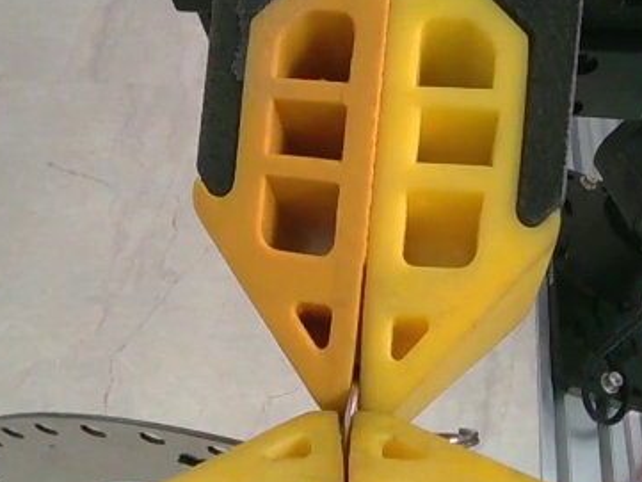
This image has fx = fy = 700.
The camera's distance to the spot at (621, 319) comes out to 464 mm.
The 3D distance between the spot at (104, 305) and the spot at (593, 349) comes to 302 mm.
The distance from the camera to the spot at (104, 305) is 389 mm.
